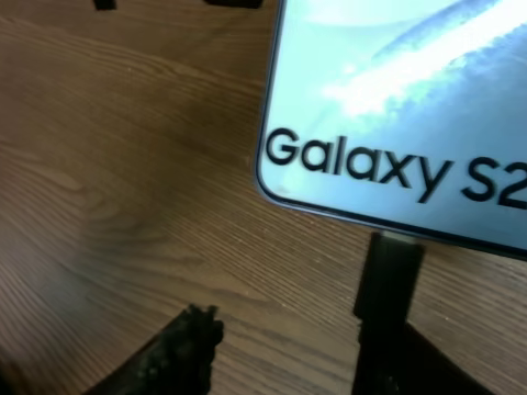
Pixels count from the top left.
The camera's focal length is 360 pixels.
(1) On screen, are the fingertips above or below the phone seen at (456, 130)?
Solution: below
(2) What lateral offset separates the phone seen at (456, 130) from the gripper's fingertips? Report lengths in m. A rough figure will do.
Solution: right: 0.03 meters
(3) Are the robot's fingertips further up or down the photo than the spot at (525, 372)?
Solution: up
